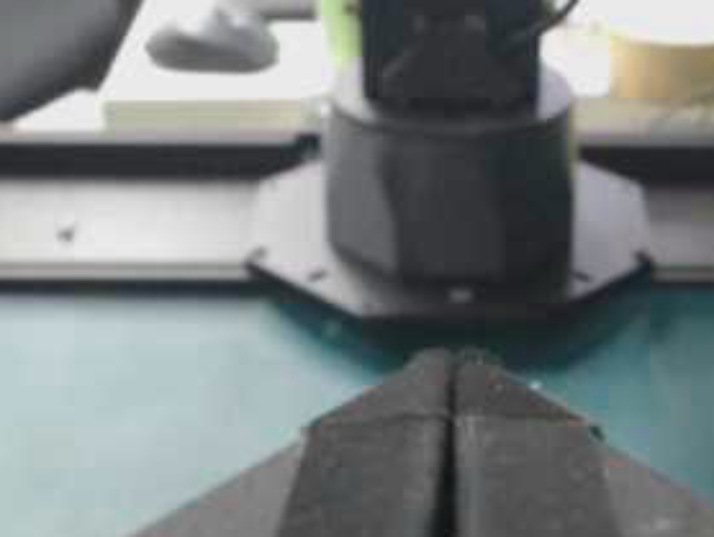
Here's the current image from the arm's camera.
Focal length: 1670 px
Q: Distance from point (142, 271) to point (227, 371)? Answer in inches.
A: I'd say 3.2 inches.
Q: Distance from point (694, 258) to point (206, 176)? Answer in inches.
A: I'd say 9.5 inches.
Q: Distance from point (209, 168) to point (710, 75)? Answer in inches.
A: I'd say 12.5 inches.
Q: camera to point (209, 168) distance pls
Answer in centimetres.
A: It's roughly 80.6 centimetres from the lens.
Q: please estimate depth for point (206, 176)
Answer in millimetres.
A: Roughly 804 millimetres from the viewpoint.
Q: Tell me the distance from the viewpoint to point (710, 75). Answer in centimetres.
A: It's about 95.7 centimetres away.
